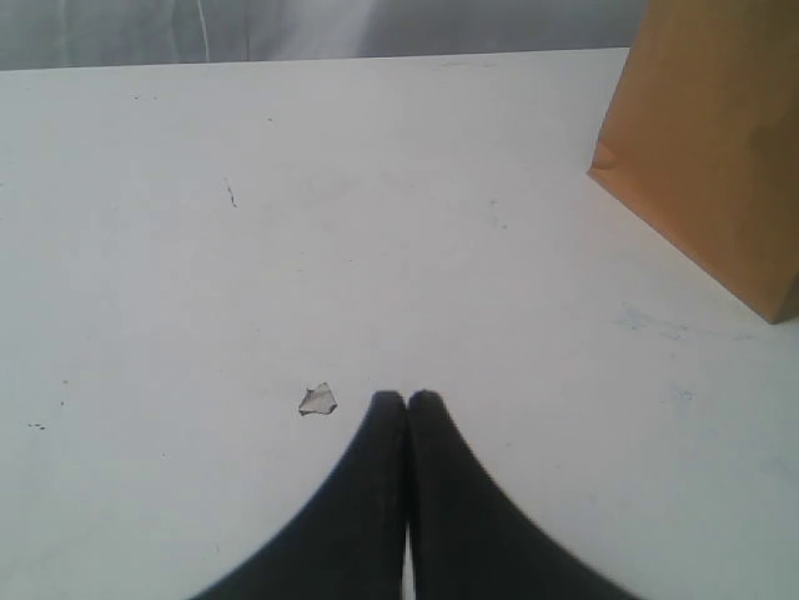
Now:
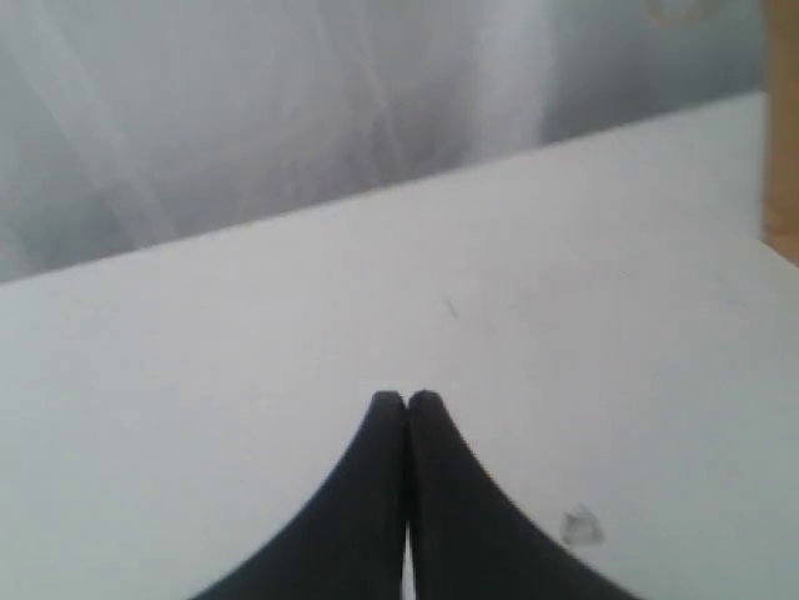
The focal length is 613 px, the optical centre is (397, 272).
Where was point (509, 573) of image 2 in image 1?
on the gripper
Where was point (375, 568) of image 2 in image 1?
on the gripper
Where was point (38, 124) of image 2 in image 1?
out of view
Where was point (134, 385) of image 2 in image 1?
out of view
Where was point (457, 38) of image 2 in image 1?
out of view
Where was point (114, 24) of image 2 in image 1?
out of view
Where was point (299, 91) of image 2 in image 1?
out of view
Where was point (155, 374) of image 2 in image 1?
out of view
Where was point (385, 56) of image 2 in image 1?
out of view
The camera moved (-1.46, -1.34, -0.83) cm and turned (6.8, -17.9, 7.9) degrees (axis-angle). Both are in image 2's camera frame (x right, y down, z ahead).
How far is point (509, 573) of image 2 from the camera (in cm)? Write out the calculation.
Same point in image 1: it moves with the camera, so can't triangulate
Depth by eye ≈ 6.3 cm
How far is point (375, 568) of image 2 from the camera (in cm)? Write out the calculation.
Same point in image 1: it moves with the camera, so can't triangulate
Depth by eye ≈ 6.5 cm
